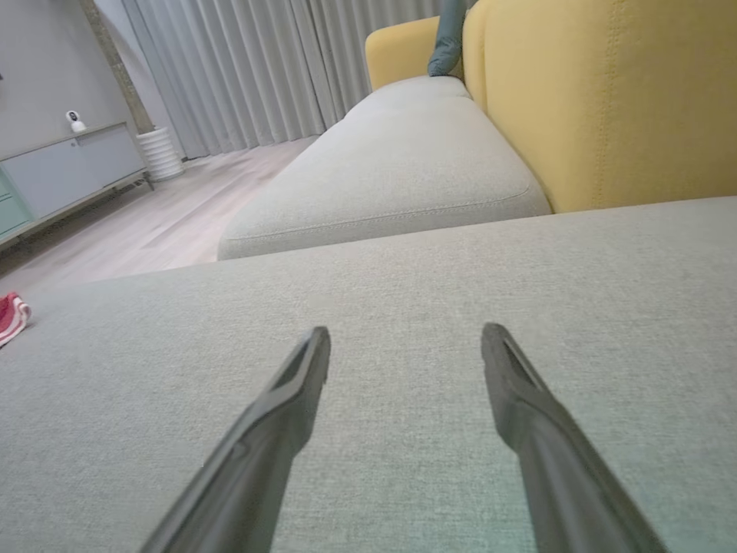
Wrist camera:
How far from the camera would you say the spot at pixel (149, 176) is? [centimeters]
It's roughly 303.9 cm from the lens.
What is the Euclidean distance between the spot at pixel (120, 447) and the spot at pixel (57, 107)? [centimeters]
Best guess: 337.3 cm.
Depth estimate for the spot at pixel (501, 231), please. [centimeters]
Its depth is about 35.6 cm.
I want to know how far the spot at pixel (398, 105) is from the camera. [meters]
It's roughly 1.382 m from the lens.
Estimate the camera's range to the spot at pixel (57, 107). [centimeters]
The spot at pixel (57, 107) sits about 270.0 cm away.
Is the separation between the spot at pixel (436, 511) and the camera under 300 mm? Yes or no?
Yes.
